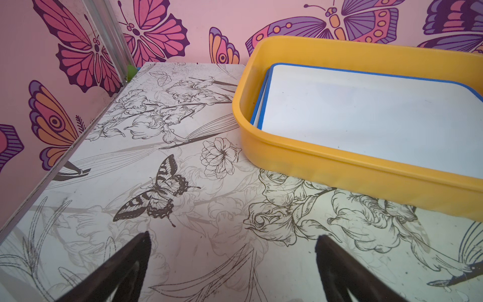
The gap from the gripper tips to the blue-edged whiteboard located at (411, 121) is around 27cm.
